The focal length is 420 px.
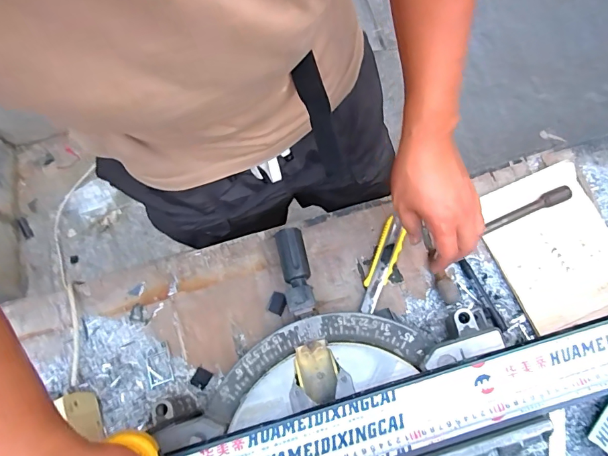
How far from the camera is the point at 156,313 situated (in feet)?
2.177

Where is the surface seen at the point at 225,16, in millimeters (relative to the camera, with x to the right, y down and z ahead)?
(-46, -131, 274)

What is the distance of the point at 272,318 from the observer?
0.624m

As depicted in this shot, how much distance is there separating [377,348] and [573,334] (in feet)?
0.771

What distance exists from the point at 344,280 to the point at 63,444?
37.6cm

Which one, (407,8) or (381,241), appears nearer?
(407,8)

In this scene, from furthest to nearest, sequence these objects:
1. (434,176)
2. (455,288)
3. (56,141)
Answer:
(56,141), (455,288), (434,176)

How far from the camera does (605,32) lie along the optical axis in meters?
1.393

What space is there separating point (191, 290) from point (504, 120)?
4.110 feet

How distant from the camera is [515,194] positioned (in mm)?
628

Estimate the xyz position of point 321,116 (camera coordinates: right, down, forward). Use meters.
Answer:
(0.022, -0.118, 0.448)

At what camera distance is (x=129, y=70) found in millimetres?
289

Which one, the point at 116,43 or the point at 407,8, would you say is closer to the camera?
the point at 116,43

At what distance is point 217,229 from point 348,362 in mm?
361

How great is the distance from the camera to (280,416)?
513mm

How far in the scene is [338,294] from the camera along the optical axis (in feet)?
2.046

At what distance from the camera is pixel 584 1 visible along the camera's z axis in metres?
1.470

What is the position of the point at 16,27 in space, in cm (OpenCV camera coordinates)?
(-14.5, -10.2, 24.4)

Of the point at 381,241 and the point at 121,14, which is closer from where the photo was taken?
the point at 121,14

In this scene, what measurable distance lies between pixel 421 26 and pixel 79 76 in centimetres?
28.9

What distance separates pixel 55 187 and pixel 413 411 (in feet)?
5.281

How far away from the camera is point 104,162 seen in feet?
2.007

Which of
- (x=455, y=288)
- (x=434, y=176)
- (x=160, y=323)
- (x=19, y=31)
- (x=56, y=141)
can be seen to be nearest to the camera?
(x=19, y=31)
